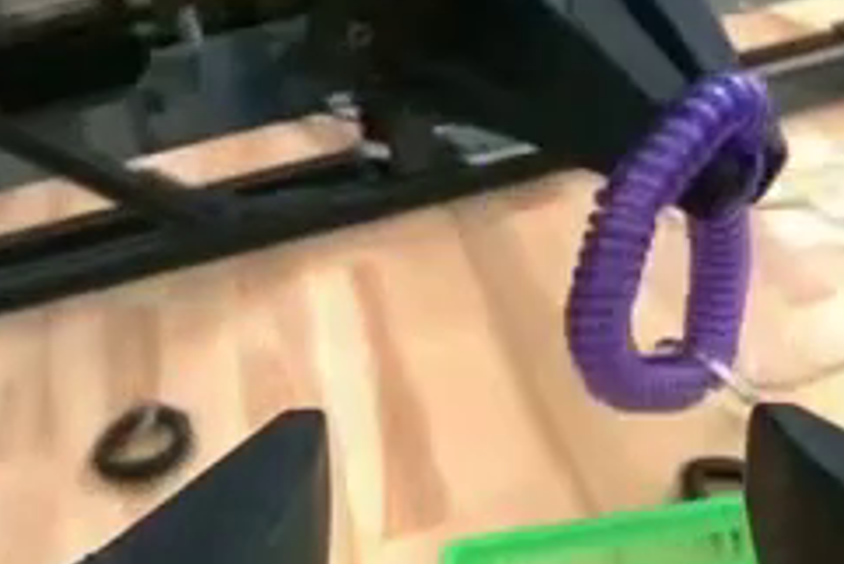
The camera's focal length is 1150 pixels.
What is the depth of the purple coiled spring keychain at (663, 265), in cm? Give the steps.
True size ≈ 5.0 cm
Endpoints: (638, 408), (696, 80)
Size in pixels = √((696 - 638)² + (408 - 80)²) = 333 px
Depth = focal length · true size / size in pixels = 1150 · 5.0 / 333 = 17.3 cm
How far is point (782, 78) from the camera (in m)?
0.773
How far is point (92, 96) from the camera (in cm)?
19.2
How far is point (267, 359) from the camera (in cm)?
62.6
